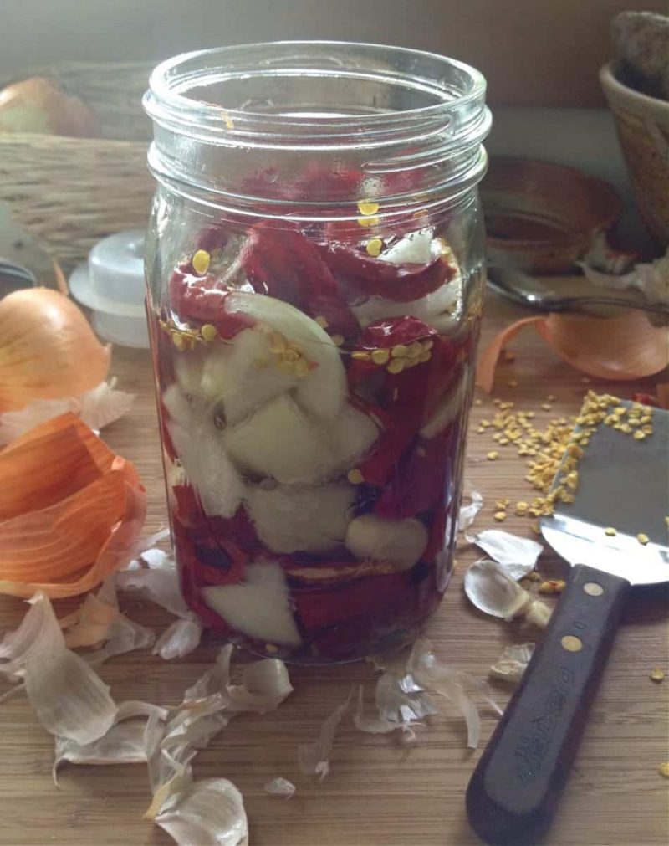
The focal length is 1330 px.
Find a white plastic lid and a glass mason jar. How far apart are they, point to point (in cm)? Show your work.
White plastic lid: pixel (115, 289), depth ≈ 52.4 cm
Glass mason jar: pixel (314, 334), depth ≈ 32.2 cm
Offset across the image ≈ 8.7 cm
Depth offset = 52.4 - 32.2 = 20.2 cm
Distance = √(offset across the image² + depth offset²) = √(8.7² + 20.2²) = 22.0 cm
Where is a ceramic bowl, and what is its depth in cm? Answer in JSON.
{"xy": [543, 215], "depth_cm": 61.5}
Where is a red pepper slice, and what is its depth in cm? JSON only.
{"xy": [398, 390], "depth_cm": 33.4}
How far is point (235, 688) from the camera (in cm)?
36.3
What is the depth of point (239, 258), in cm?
33.4
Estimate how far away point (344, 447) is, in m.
0.333
